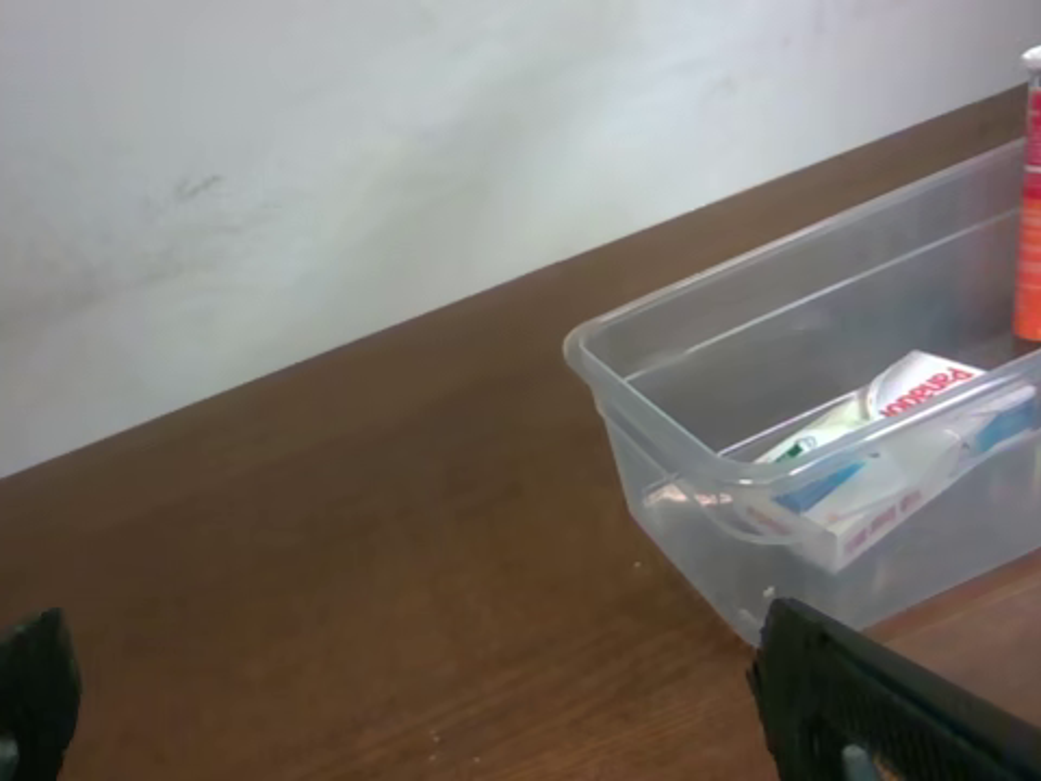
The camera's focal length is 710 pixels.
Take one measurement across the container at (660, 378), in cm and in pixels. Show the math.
Real span ≈ 16.1 cm
Edges: (794, 235), (946, 590)
Span in pixels = √((946 − 794)² + (590 − 235)²) = 386 px
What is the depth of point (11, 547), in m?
0.510
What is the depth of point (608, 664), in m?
0.282
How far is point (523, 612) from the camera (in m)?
0.318
